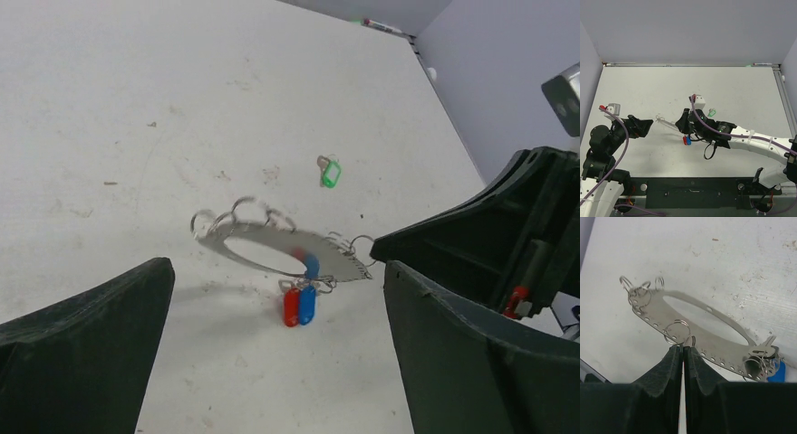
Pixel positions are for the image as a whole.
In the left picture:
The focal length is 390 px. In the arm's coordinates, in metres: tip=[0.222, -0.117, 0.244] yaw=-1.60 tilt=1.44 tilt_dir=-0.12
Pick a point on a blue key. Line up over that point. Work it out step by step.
Blue key: pixel (308, 301)
Going straight down, the gripper lands at: (133, 362)
Offset right in the picture: about 0.163 m
Offset up in the picture: about 0.078 m
Picture right, in the arm's axes = (cos(yaw), sin(yaw)) = (cos(-1.60), sin(-1.60)) = (-0.029, -1.000)
Picture up, in the arm's axes = (-sin(yaw), cos(yaw)) = (1.000, -0.029)
Move = offset right * picture right + offset up * picture up = 0.163 * (-0.029, -1.000) + 0.078 * (1.000, -0.029) = (0.073, -0.165) m
Goal = tip + move = (0.222, -0.117) + (0.073, -0.165) = (0.295, -0.282) m
Distance to move = sqrt(0.073^2 + (-0.165)^2) = 0.180 m
Lined up before moving (within 0.02 m)? 0.180 >= 0.02, so no
